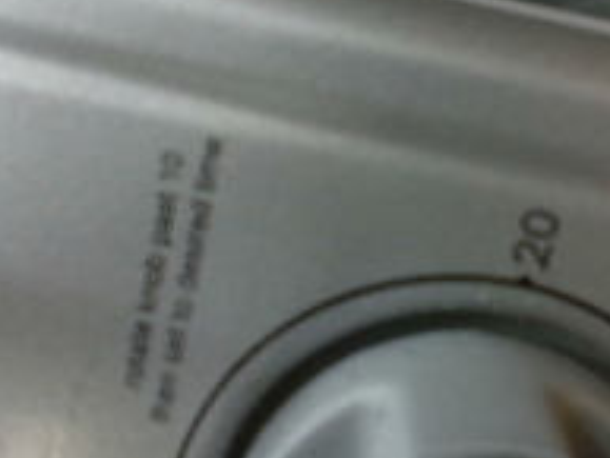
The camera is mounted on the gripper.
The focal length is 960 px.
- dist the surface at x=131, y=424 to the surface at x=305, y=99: 3cm
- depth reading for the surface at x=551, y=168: 7cm
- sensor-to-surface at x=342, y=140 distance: 7cm
